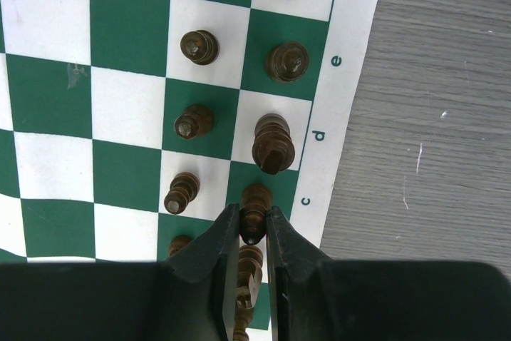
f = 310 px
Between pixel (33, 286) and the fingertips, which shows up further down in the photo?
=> pixel (33, 286)
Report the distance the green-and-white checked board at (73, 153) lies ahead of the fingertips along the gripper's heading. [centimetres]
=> 3.2 centimetres
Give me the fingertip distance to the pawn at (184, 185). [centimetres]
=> 3.8 centimetres
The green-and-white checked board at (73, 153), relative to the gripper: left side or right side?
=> left
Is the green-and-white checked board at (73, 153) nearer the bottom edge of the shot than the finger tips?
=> no
